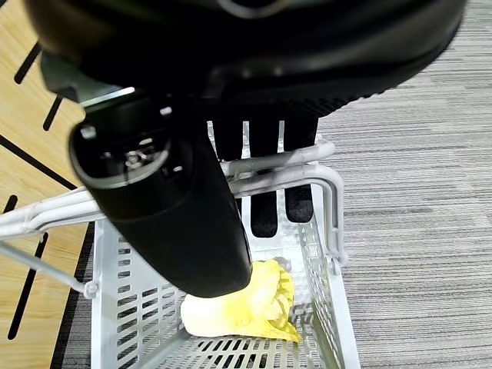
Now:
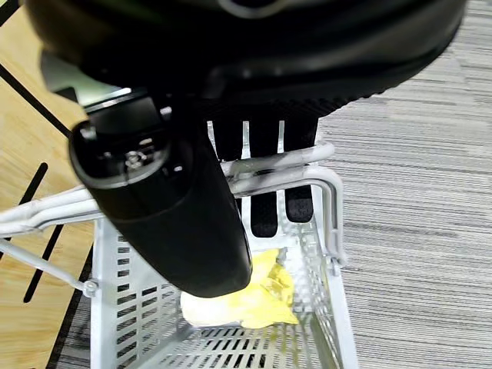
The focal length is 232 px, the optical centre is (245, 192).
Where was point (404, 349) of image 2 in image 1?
[398, 327]
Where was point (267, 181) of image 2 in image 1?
moved
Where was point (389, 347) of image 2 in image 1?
[383, 327]
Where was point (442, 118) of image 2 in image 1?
[403, 101]
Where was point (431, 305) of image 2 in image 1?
[417, 280]
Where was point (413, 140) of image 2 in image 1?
[378, 126]
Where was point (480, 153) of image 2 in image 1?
[442, 130]
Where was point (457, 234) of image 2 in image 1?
[431, 208]
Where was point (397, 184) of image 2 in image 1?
[369, 169]
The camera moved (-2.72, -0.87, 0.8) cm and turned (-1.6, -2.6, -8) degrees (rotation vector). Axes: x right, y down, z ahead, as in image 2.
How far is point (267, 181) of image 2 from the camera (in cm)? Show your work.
In image 1: it moved, so can't triangulate
Depth ~ 10.0 cm
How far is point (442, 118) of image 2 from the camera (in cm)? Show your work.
In image 1: (403, 101)
Lens distortion: small
With the camera's turn undone = (403, 101) rotated by (1.6, 2.6, 8) degrees = (433, 115)
Shift in x = 433 - 442 = -9 px, too small to triangulate
Depth ~ 79.8 cm
